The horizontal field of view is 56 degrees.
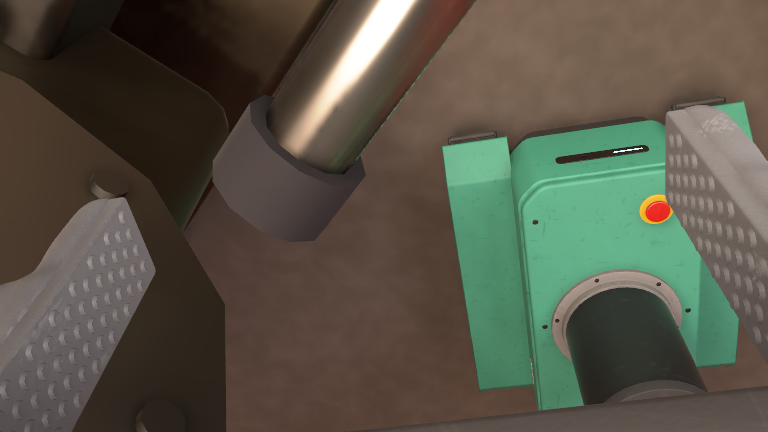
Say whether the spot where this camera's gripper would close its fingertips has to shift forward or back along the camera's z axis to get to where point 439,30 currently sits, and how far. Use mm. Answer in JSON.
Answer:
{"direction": "forward", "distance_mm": 169}

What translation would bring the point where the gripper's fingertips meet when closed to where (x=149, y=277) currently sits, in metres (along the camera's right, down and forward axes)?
(-0.053, 0.018, 0.008)

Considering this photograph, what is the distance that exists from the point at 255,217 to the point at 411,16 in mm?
123

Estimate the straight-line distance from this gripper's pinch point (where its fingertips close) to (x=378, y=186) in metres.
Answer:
1.145

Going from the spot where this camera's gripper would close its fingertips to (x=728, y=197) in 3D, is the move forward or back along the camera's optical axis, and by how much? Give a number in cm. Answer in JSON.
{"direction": "back", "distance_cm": 4.0}

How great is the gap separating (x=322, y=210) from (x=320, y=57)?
0.250ft

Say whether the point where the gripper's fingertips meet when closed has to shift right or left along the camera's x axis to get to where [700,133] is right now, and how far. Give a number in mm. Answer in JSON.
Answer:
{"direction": "right", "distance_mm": 55}

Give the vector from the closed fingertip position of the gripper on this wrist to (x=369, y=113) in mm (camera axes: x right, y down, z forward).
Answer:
(-8, -44, 187)

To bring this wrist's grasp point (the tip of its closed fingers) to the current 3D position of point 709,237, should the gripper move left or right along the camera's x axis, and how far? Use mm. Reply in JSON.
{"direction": "right", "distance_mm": 54}

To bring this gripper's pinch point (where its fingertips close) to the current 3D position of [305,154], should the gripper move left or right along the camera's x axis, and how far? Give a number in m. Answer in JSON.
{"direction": "left", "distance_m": 0.039}

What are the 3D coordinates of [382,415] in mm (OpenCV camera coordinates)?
(-3, 436, 1589)

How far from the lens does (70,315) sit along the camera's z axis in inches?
4.99

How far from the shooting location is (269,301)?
56.68 inches

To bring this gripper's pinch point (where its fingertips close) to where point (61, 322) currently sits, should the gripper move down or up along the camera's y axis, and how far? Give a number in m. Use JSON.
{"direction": "down", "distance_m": 0.022}

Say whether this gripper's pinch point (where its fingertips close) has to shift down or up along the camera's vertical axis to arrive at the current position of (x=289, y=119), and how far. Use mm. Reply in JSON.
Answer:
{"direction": "up", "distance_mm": 42}

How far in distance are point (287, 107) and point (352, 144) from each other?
0.036 metres

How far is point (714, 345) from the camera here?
1286mm

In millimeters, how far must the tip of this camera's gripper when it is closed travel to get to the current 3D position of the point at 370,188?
1148

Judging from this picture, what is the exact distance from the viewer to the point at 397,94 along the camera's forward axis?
34.1 cm

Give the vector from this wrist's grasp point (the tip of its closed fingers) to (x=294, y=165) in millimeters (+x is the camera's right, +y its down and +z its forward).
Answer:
(-44, -20, 192)
